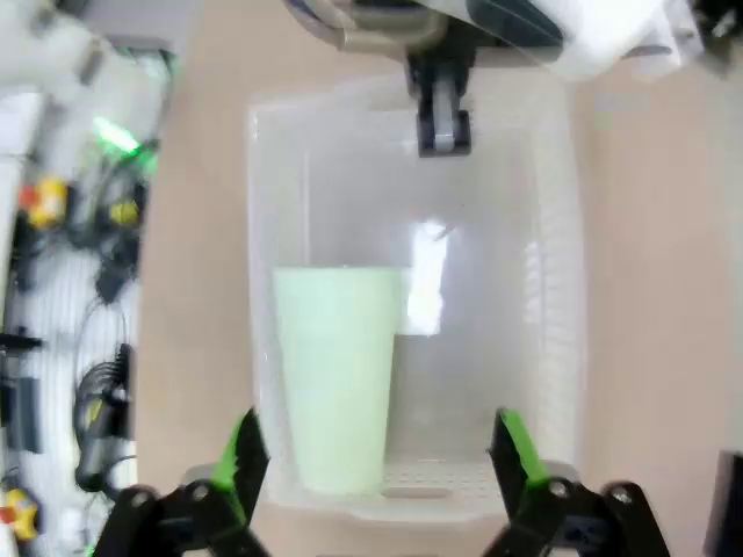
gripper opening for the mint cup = 6.9 cm
